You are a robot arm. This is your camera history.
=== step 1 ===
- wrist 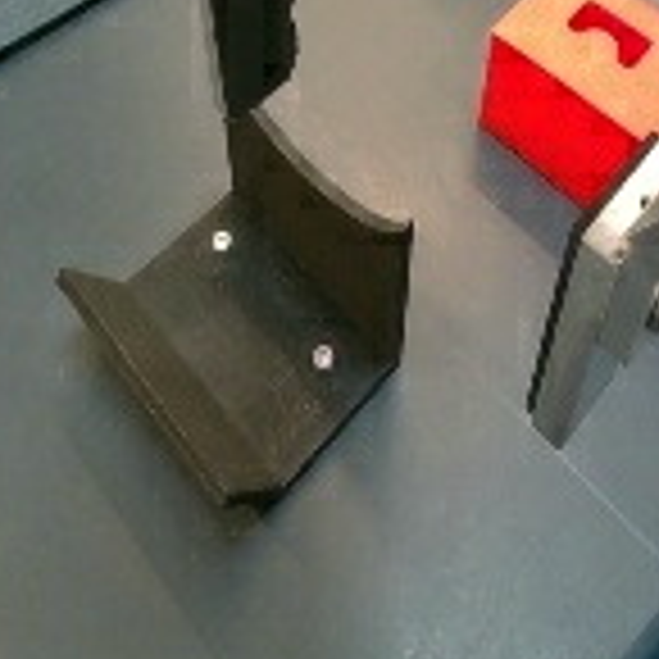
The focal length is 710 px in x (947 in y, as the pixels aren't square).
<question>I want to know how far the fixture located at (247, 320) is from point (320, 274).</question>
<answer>1.6 inches</answer>
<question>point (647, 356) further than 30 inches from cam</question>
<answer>nope</answer>
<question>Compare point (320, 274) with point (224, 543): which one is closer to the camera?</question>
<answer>point (224, 543)</answer>
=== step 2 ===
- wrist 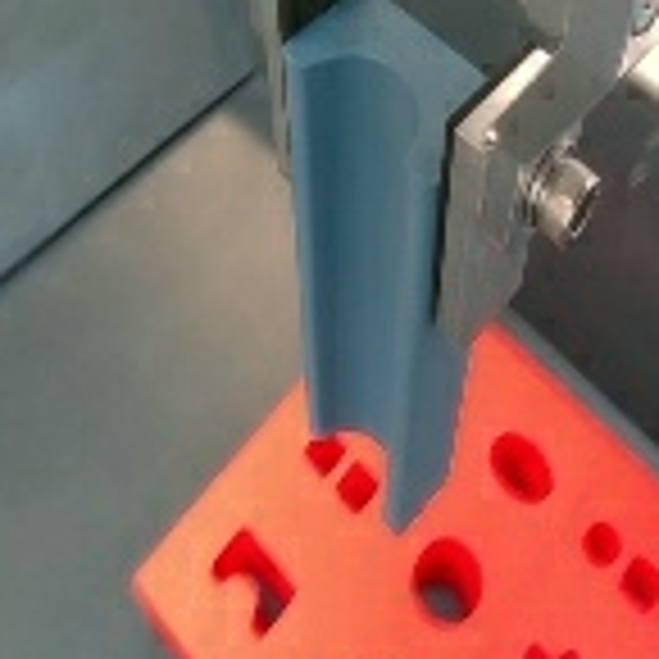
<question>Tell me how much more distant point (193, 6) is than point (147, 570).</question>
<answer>8.4 inches</answer>
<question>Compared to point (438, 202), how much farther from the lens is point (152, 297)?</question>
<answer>15.6 inches</answer>
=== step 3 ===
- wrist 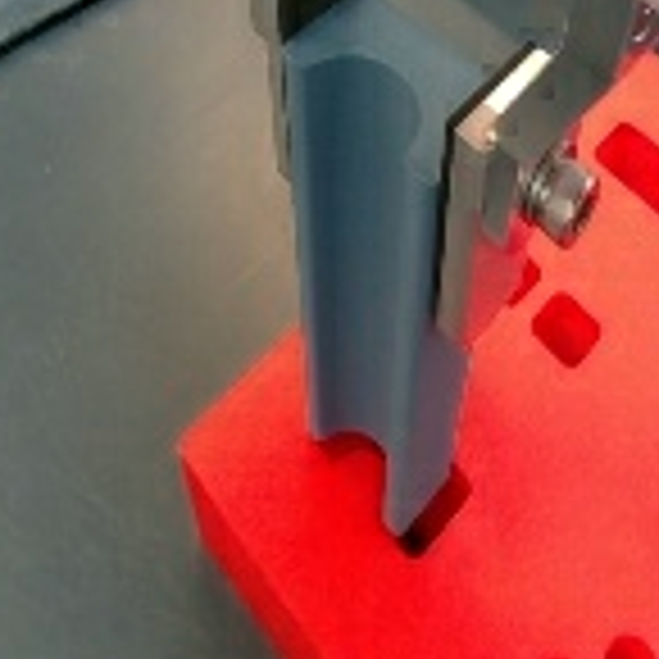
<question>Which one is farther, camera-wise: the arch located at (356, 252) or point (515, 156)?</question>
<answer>the arch located at (356, 252)</answer>
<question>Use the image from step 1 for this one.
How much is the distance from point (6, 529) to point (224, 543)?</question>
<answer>3.7 inches</answer>
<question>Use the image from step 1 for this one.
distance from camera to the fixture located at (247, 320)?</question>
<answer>13.8 inches</answer>
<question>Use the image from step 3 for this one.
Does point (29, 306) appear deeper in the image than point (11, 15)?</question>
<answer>nope</answer>
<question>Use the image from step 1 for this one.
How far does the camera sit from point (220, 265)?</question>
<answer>14.4 inches</answer>
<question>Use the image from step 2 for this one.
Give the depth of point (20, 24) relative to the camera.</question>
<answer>20.7 inches</answer>
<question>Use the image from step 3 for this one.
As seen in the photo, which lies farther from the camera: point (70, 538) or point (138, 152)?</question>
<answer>point (138, 152)</answer>
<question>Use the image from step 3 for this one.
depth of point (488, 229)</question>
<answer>4.4 inches</answer>
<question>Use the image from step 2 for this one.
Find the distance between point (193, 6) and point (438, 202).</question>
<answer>20.5 inches</answer>
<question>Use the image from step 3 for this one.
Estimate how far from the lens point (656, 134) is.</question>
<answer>10.6 inches</answer>
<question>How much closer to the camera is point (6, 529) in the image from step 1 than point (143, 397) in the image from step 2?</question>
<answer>6.7 inches</answer>
